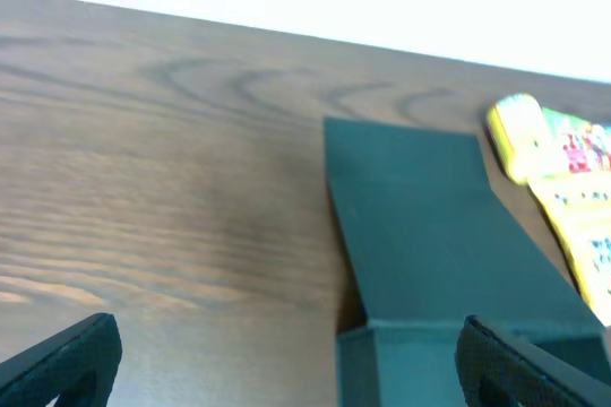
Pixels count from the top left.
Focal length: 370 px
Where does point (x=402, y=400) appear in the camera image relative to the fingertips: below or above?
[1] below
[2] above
1
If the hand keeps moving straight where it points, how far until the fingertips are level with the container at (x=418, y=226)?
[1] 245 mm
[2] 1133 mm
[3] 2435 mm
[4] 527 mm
1
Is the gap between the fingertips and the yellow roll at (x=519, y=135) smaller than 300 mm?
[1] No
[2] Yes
1
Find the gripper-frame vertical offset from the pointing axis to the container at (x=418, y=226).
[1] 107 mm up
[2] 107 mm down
2
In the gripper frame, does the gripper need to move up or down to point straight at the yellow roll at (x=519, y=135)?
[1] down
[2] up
1
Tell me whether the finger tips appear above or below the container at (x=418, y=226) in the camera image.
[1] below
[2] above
1
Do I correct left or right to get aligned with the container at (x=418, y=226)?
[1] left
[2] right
2
